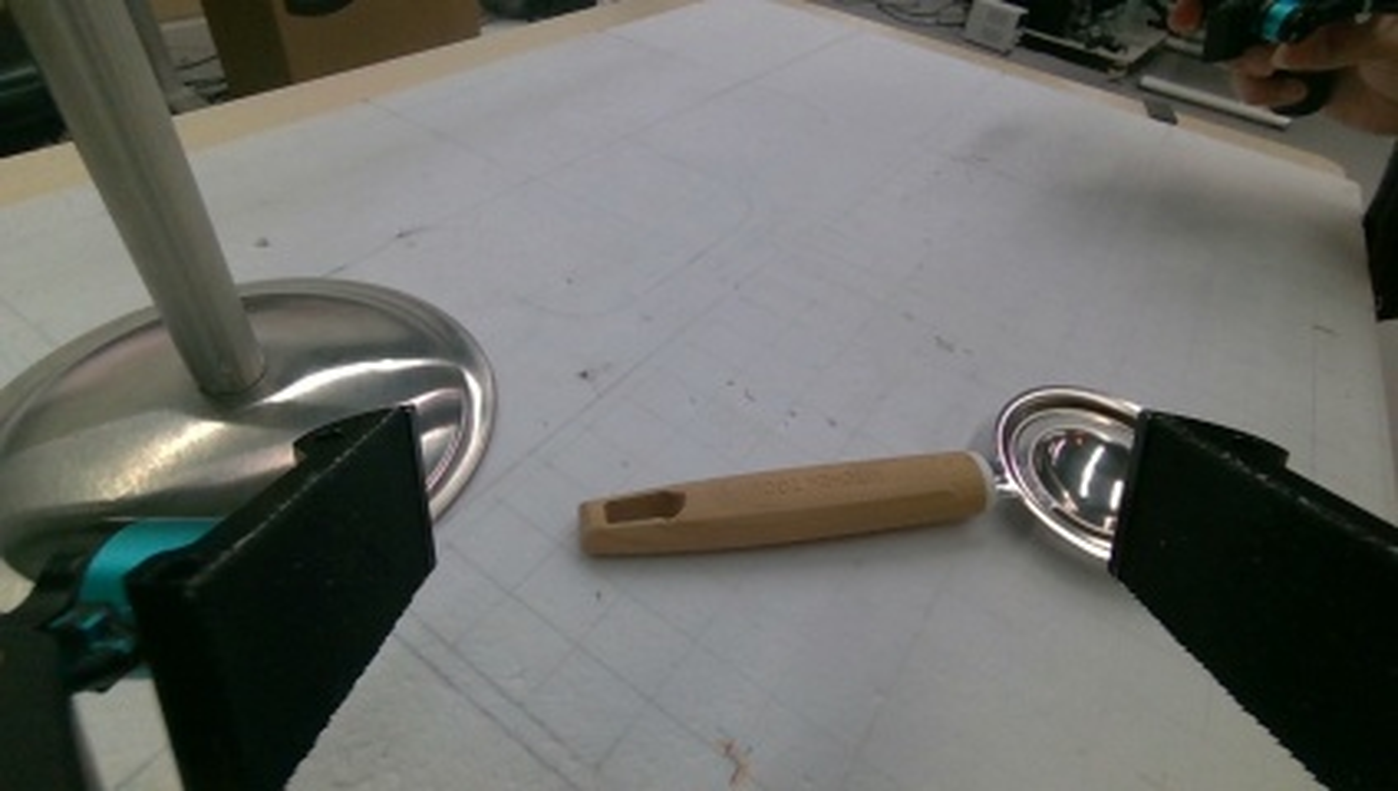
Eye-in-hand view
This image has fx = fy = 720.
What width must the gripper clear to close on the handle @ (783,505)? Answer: 0.020m.
